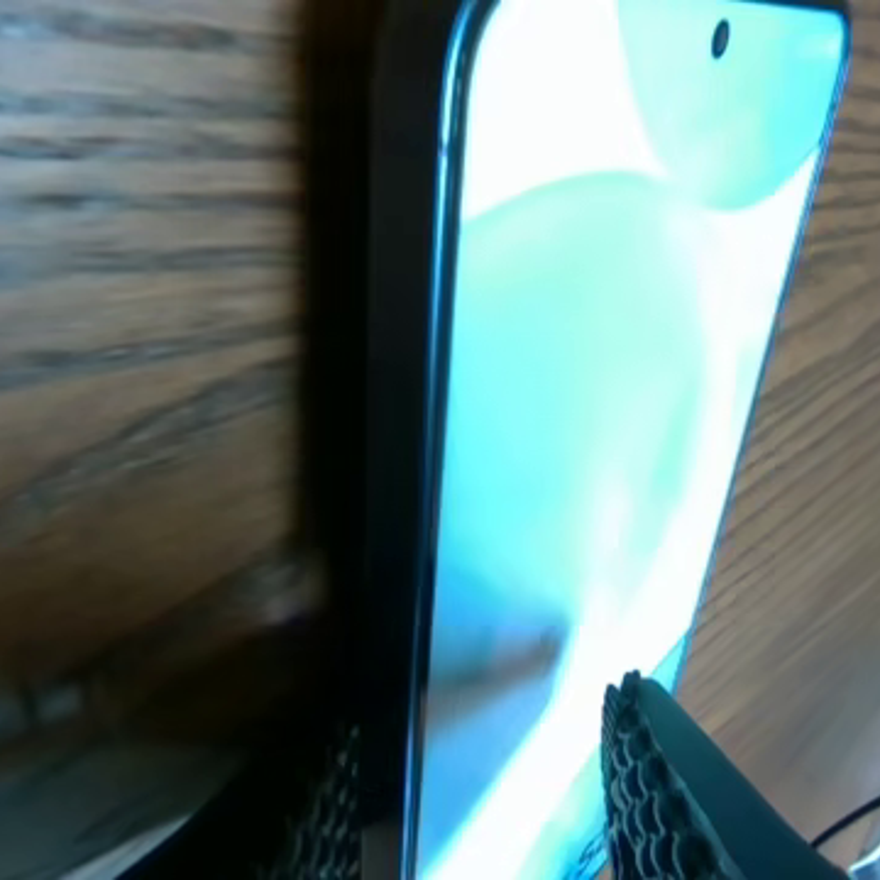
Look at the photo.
distance gripper fingertips→the phone? Around 6.8 centimetres to the phone.
